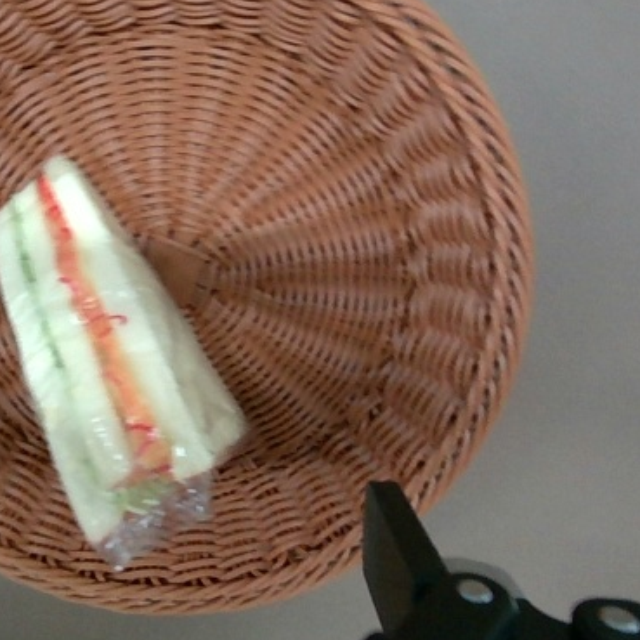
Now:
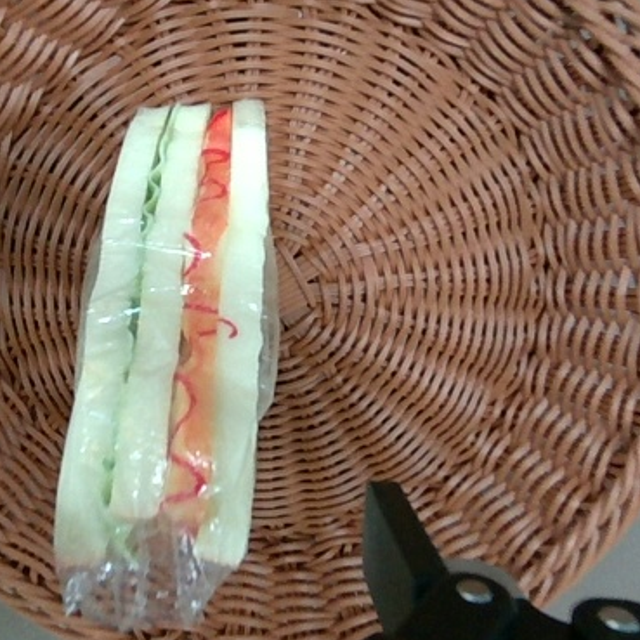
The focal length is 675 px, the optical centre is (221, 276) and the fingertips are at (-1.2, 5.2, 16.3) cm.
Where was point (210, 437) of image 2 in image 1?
[139, 398]
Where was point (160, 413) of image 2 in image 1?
[104, 407]
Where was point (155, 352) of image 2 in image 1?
[82, 372]
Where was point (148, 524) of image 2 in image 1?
[131, 481]
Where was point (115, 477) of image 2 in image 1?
[95, 466]
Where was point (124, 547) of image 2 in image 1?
[129, 505]
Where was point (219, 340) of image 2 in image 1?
[115, 331]
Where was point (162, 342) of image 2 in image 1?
[81, 359]
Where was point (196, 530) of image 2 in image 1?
[168, 464]
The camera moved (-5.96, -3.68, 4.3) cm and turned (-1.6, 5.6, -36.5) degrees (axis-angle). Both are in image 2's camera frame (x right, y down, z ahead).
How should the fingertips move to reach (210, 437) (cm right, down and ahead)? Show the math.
In image 1: (139, 398)
Lens distortion: small
With the camera's turn undone = (139, 398) rotated by (1.6, -5.6, 36.5) degrees = (24, 288)
Parallax in x = 24 − 210 = -186 px
Pixels from centre = 24 − 221 = -197 px
Depth = (focal length × move right − pixels from centre × move ahead) / parallax = (675 × (-5.96) − (-197) × 4.3) / (-186) = (-4023 − (-847.1)) / (-186) = -3175.9 / (-186) = 17.1 cm
Right of the camera = (x − centre x) × depth / focal length = (210 − 221) × 17.1 / 675 = -0.3 cm
Down from the camera = (y − centre y) × depth / focal length = (437 − 276) × 17.1 / 675 = 4.1 cm
Offset = (right, down, depth) − fingertips = (-0.3, 4.1, 17.1) − (-1.2, 5.2, 16.3) = (0.9, -1.1, 0.8) cm
Is that point where the fingertips would close? maybe
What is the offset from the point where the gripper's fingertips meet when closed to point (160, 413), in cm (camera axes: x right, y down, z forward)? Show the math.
In image 1: (104, 407)
Lens distortion: small
With the camera's turn undone = (104, 407) rotated by (1.6, -5.6, 36.5) degrees = (-12, 274)
Parallax in x = -12 − 160 = -172 px
Pixels from centre = -12 − 221 = -233 px
Depth = (focal length × move right − pixels from centre × move ahead) / parallax = (675 × (-5.96) − (-233) × 4.3) / (-172) = (-4023 − (-1001.9)) / (-172) = -3021.1 / (-172) = 17.6 cm
Right of the camera = (x − centre x) × depth / focal length = (160 − 221) × 17.6 / 675 = -1.6 cm
Down from the camera = (y − centre y) × depth / focal length = (413 − 276) × 17.6 / 675 = 3.6 cm
Offset = (right, down, depth) − fingertips = (-1.6, 3.6, 17.6) − (-1.2, 5.2, 16.3) = (-0.4, -1.6, 1.3) cm
Is that point where the fingertips would close? no
